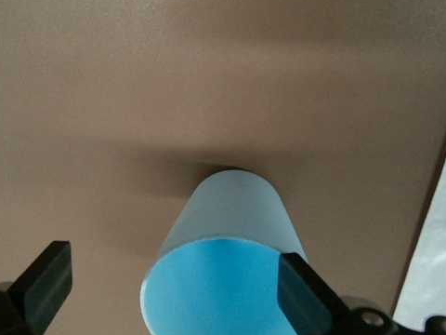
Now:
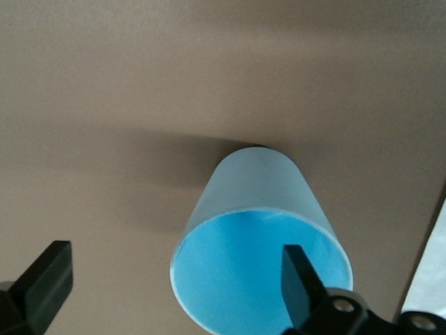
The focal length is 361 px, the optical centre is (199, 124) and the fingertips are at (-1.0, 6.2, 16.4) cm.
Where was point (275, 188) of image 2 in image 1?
[247, 214]
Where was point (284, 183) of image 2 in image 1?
[257, 208]
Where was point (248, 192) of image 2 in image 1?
[223, 219]
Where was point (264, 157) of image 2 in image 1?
[242, 182]
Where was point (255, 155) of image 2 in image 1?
[233, 179]
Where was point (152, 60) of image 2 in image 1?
[140, 76]
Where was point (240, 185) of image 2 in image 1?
[212, 211]
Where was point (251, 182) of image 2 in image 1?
[224, 208]
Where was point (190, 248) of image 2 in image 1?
[163, 273]
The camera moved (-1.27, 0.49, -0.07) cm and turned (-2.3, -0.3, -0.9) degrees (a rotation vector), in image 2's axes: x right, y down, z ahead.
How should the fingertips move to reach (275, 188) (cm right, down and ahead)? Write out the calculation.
Same point in image 1: (247, 214)
Lens distortion: small
Without the rotation = (247, 214) rotated by (2.3, 0.3, 0.9) degrees = (247, 200)
Parallax in x = 247 - 275 = -28 px
Pixels from centre = 247 - 199 = 48 px
Depth = (focal length * move right - pixels from centre * move ahead) / parallax = (361 * (-1.27) - 48 * (-0.07)) / (-28) = (-458.47 - (-3.36)) / (-28) = -455.11 / (-28) = 16.3 cm
Right of the camera = (x - centre x) * depth / focal length = (275 - 199) * 16.3 / 361 = 3.4 cm
Down from the camera = (y - centre y) * depth / focal length = (188 - 124) * 16.3 / 361 = 2.9 cm
From the fingertips = (right, down, depth) - fingertips = (3.4, 2.9, 16.3) - (-1.0, 6.2, 16.4) = (4.4, -3.3, -0.1) cm
Between the fingers? no
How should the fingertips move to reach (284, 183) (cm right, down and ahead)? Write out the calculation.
Same point in image 1: (257, 208)
Lens distortion: small
Without the rotation = (257, 208) rotated by (2.3, 0.3, 0.9) degrees = (257, 194)
Parallax in x = 257 - 284 = -27 px
Pixels from centre = 257 - 199 = 58 px
Depth = (focal length * move right - pixels from centre * move ahead) / parallax = (361 * (-1.27) - 58 * (-0.07)) / (-27) = (-458.47 - (-4.06)) / (-27) = -454.41 / (-27) = 16.8 cm
Right of the camera = (x - centre x) * depth / focal length = (284 - 199) * 16.8 / 361 = 4.0 cm
Down from the camera = (y - centre y) * depth / focal length = (183 - 124) * 16.8 / 361 = 2.7 cm
From the fingertips = (right, down, depth) - fingertips = (4.0, 2.7, 16.8) - (-1.0, 6.2, 16.4) = (5.0, -3.5, 0.4) cm
Between the fingers? no
